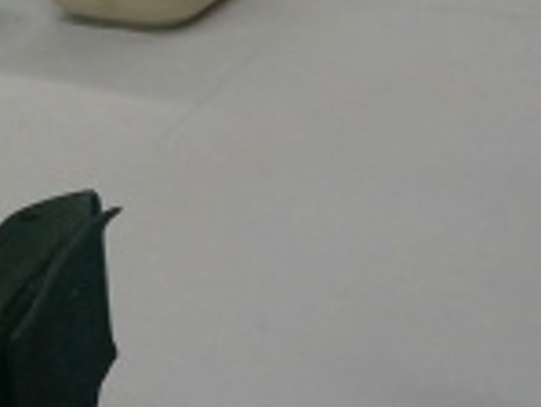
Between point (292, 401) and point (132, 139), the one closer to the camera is point (292, 401).
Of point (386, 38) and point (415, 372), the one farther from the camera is point (386, 38).
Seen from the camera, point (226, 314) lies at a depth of 193 mm.
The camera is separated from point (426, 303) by 189 mm.
